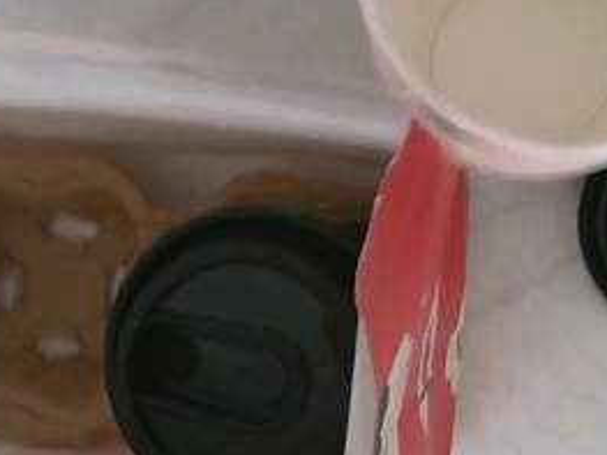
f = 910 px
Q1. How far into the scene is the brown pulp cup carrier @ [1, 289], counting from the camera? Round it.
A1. 38 centimetres

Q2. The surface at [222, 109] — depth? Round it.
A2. 21 centimetres

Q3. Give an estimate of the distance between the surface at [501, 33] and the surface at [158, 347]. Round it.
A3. 15 centimetres

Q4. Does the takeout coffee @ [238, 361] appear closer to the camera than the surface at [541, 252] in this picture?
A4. Yep

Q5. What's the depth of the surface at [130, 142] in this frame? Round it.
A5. 34 centimetres

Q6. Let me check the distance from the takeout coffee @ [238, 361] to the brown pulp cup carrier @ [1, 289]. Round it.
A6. 18 centimetres

